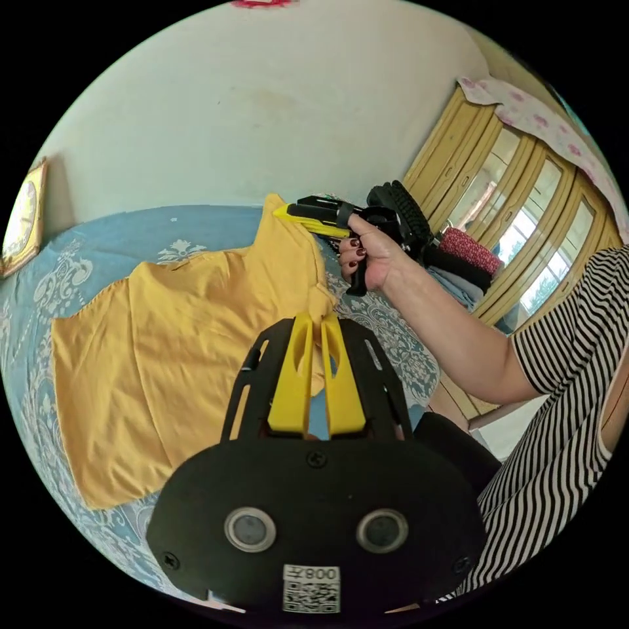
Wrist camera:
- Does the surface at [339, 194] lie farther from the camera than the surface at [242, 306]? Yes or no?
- yes
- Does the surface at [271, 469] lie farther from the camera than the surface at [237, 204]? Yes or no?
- no
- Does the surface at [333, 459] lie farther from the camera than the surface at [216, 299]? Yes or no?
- no
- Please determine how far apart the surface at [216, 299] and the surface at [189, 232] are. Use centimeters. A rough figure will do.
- That's roughly 39 centimetres.
